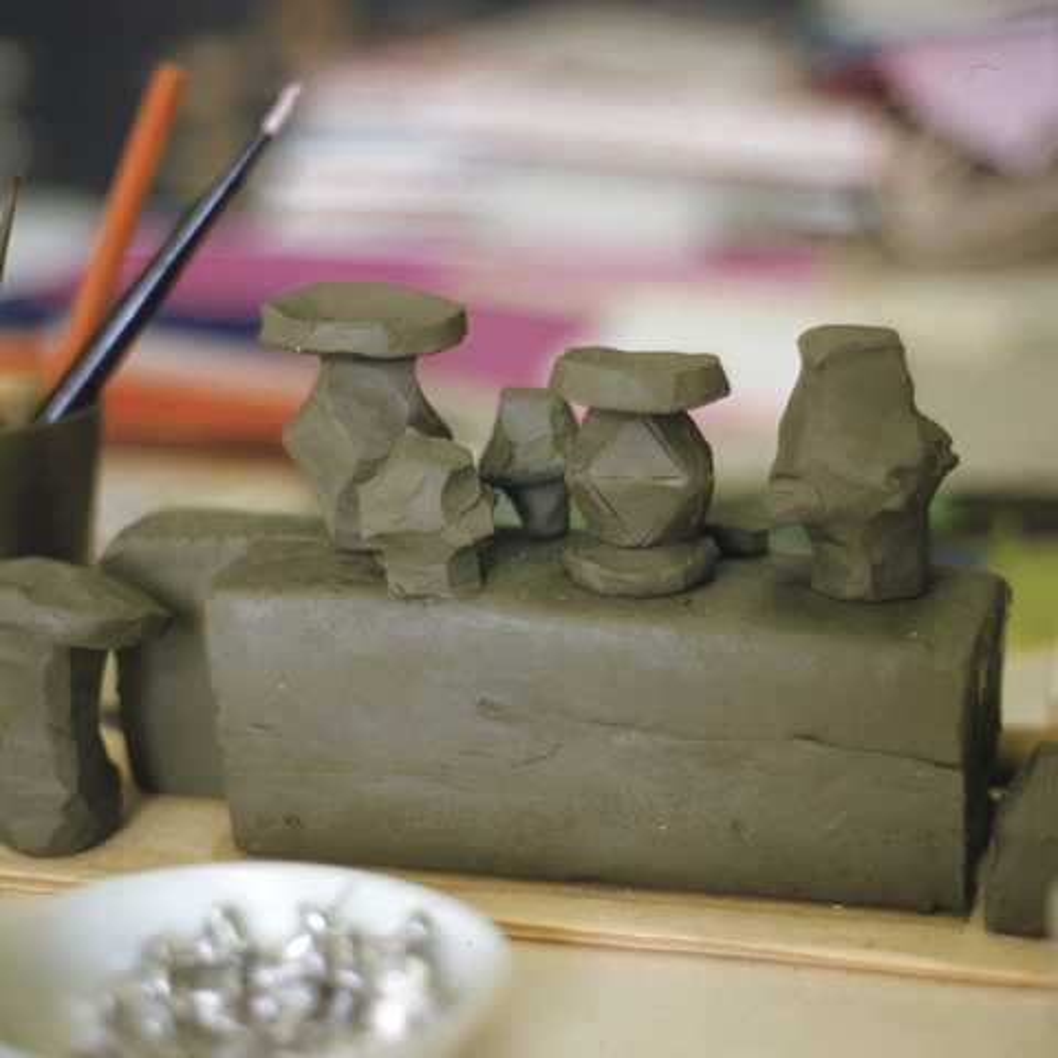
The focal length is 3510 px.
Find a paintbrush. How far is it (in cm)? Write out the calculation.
Location: (159, 278)
Endpoints: (49, 419), (300, 89)
Apparent size = sqrt((300 - 49)^2 + (419 - 89)^2) = 415 px
Real size ≈ 9.2 cm
Depth = focal length * real size / apparent size = 3510 * 9.2 / 415 = 77.8 cm
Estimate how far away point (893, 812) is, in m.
0.689
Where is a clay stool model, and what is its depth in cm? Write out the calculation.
Location: (858, 466)
Endpoints: (845, 327), (873, 600)
Apparent size = sqrt((873 - 845)^2 + (600 - 327)^2) = 274 px
Real size ≈ 5.4 cm
Depth = focal length * real size / apparent size = 3510 * 5.4 / 274 = 69.2 cm
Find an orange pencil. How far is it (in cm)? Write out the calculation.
Location: (122, 208)
Endpoints: (56, 375), (175, 65)
Apparent size = sqrt((175 - 56)^2 + (375 - 65)^2) = 332 px
Real size ≈ 7.9 cm
Depth = focal length * real size / apparent size = 3510 * 7.9 / 332 = 83.5 cm
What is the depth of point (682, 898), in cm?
70.7
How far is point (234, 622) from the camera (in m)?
0.714
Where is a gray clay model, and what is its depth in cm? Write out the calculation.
Location: (611, 726)
Endpoints: (221, 699), (995, 752)
Apparent size = sqrt((995 - 221)^2 + (752 - 699)^2) = 776 px
Real size ≈ 15.5 cm
Depth = focal length * real size / apparent size = 3510 * 15.5 / 776 = 70.1 cm
